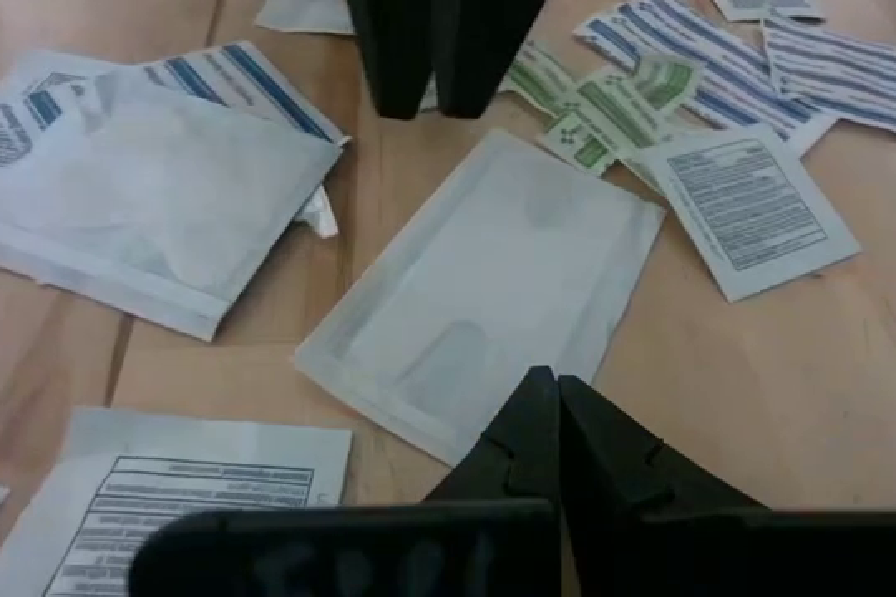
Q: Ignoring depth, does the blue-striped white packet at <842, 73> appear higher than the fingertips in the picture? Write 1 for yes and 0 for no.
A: 1
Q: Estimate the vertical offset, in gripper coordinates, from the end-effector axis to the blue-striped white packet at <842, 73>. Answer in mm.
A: 68 mm up
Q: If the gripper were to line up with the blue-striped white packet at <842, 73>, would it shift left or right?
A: right
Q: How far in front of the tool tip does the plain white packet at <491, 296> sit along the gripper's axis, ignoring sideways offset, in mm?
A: 20 mm
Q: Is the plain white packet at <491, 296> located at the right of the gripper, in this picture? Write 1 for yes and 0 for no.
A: 0
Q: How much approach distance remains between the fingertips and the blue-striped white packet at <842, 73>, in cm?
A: 11.8 cm
